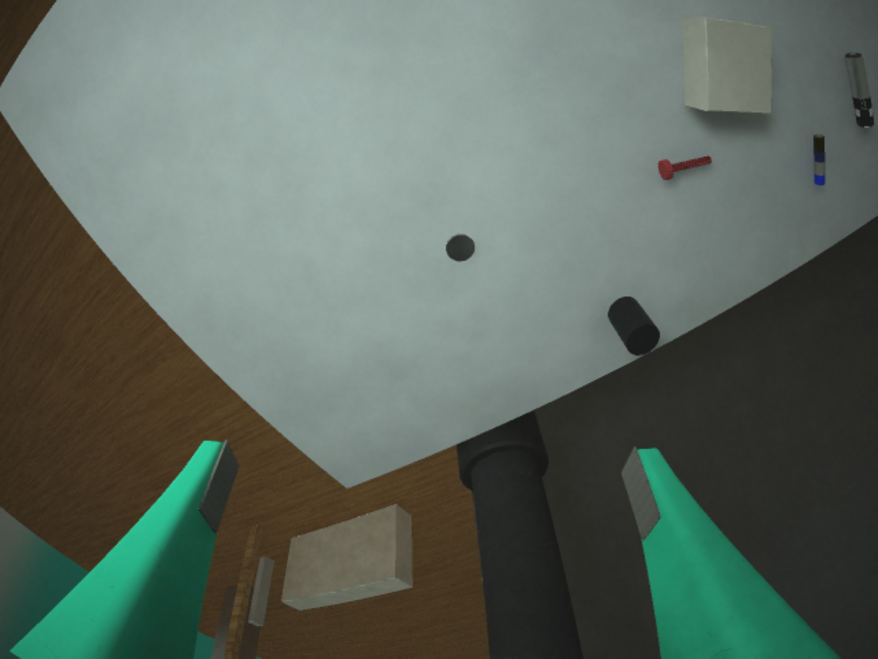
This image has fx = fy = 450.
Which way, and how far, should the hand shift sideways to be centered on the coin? Right: 1.7 cm
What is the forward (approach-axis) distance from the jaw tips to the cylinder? Around 19.0 cm
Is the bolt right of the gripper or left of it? Right
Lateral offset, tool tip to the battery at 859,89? Right: 35.3 cm
